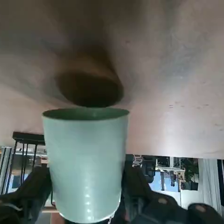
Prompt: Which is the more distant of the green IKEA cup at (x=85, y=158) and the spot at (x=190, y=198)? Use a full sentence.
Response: Of the green IKEA cup at (x=85, y=158) and the spot at (x=190, y=198), the camera is farther from the spot at (x=190, y=198).

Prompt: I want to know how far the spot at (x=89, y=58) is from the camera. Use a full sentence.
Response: The range from the camera to the spot at (x=89, y=58) is 10cm.

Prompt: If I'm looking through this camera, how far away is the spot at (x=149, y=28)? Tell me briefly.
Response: The depth of the spot at (x=149, y=28) is 8cm.

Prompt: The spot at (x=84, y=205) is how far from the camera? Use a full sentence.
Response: Relative to the camera, the spot at (x=84, y=205) sits at a depth of 11cm.

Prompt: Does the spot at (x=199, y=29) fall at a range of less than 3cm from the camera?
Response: No.

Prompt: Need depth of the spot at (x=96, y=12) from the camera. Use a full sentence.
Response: The estimated depth of the spot at (x=96, y=12) from the camera is 7cm.

